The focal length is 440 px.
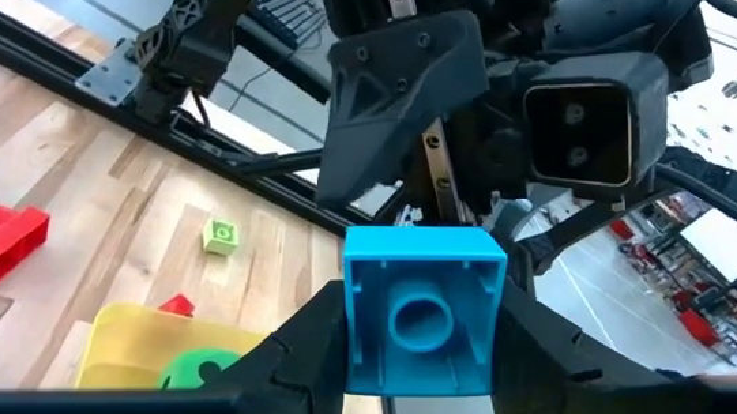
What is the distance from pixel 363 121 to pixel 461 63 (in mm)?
41

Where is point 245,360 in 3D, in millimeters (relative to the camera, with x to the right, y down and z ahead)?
(-19, 23, 66)

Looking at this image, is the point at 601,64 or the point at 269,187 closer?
the point at 601,64

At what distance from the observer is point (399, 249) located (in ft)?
0.29

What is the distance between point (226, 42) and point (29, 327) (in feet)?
1.17

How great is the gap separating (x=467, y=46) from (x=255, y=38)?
35.14 inches

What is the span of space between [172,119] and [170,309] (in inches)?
12.08

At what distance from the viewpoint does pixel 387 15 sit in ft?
0.58

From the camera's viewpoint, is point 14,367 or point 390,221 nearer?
point 14,367

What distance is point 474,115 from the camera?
187 mm

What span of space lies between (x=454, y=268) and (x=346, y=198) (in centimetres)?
4.5

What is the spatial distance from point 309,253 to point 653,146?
19.30 inches

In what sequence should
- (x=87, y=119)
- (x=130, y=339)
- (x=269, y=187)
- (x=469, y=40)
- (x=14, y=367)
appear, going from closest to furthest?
(x=469, y=40)
(x=14, y=367)
(x=130, y=339)
(x=87, y=119)
(x=269, y=187)

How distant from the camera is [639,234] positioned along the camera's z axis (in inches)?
175.95

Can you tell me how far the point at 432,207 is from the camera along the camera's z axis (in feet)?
0.69

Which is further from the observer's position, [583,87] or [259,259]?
[259,259]

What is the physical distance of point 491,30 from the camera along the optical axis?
237 millimetres

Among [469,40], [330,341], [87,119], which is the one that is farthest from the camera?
[87,119]

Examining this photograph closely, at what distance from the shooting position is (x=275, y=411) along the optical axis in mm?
48

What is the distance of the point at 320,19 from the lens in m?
1.25

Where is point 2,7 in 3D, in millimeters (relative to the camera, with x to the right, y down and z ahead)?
(-462, -251, 557)

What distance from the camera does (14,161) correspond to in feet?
1.39

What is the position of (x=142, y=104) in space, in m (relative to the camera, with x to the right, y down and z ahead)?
(-0.280, -0.127, 0.546)
